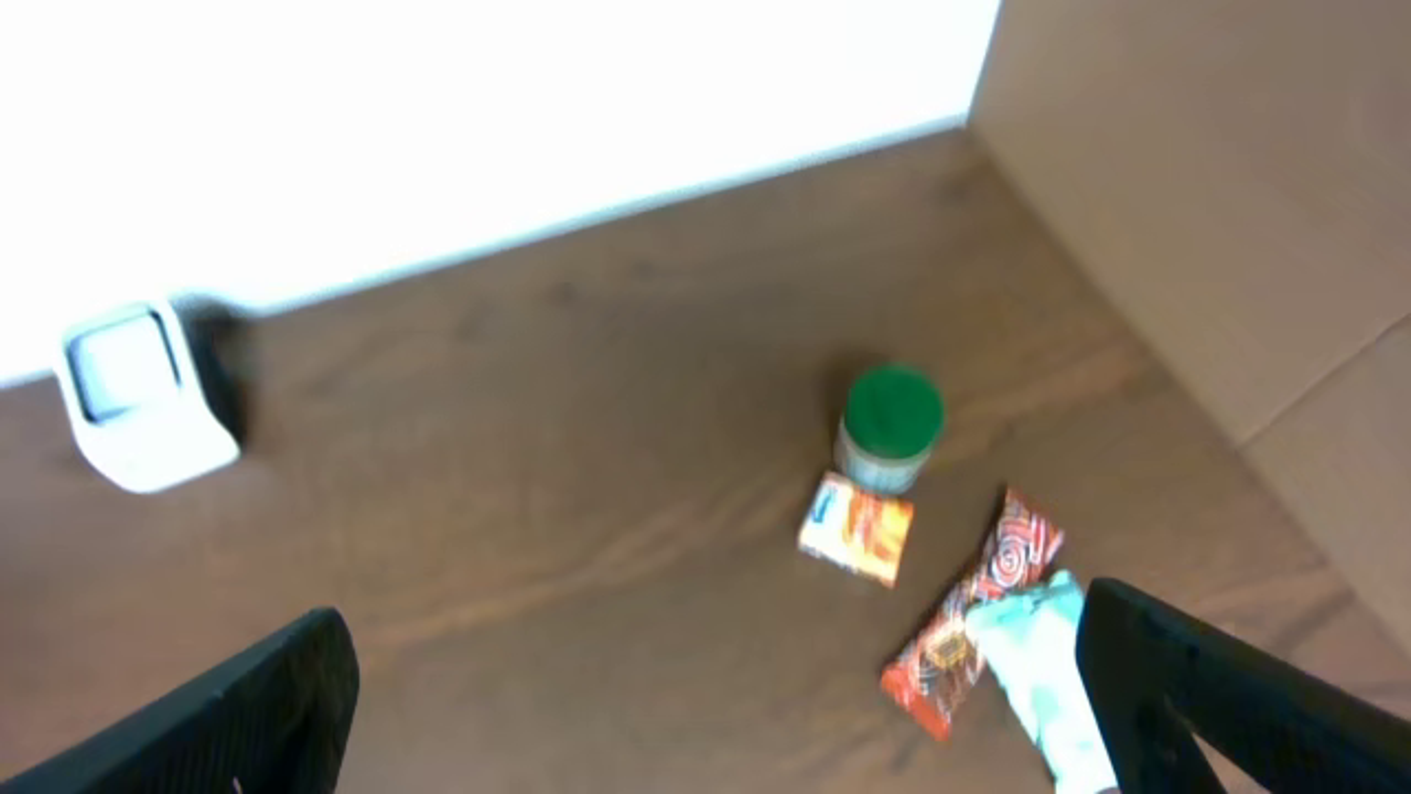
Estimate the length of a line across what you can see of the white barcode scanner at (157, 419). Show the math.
Actual size ≈ 14.1 cm
Endpoints: (117, 309), (180, 482)
Apparent size = √((180 − 117)² + (482 − 309)²) = 184 px
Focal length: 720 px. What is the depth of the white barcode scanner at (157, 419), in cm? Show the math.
Depth = focal length × actual size / apparent size = 720 × 14.1 / 184 = 55.2 cm
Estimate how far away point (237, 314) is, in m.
0.656
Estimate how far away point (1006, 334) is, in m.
0.618
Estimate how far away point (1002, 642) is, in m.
0.457
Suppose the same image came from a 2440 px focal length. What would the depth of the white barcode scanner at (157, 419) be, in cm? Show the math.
Depth = focal length × actual size / apparent size = 2440 × 14.1 / 184 = 187.0 cm
